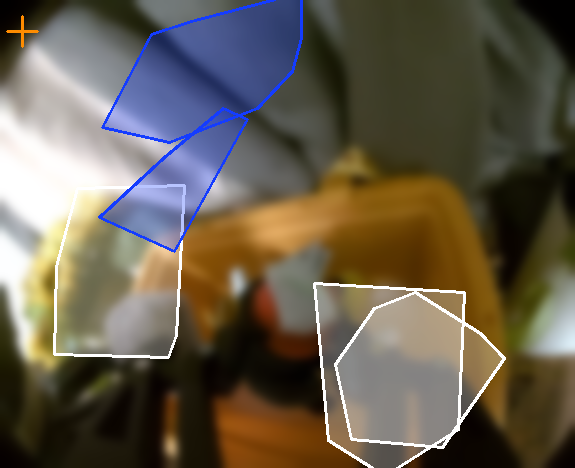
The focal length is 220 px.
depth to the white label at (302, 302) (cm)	9.1
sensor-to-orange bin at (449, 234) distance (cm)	10.5
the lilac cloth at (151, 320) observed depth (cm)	11.1
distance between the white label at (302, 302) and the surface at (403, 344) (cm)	16.1
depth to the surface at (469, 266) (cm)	8.7
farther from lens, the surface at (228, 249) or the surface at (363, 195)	surface at (228, 249)
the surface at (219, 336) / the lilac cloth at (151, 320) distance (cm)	5.9
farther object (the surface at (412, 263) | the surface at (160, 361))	surface at (412, 263)
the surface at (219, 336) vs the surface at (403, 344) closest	surface at (219, 336)
